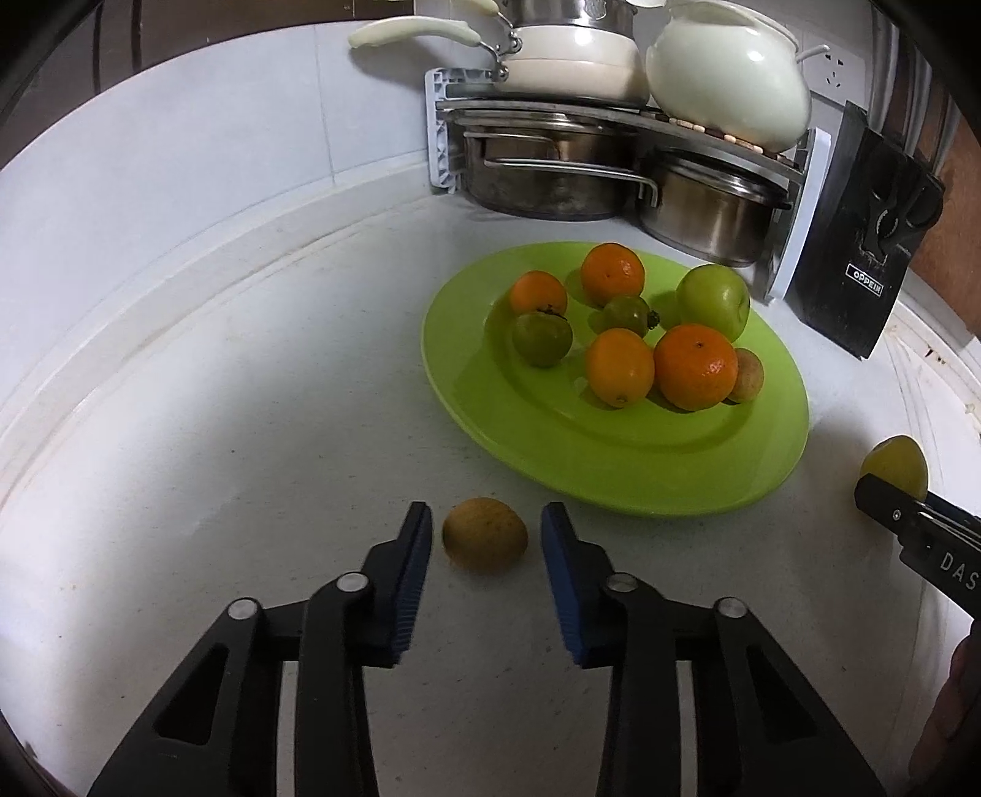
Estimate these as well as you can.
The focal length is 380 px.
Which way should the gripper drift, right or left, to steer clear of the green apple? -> left
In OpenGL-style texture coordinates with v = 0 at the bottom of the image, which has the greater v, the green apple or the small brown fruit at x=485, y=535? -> the green apple
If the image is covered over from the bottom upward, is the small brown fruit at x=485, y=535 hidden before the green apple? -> yes
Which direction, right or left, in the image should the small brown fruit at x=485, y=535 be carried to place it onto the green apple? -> right
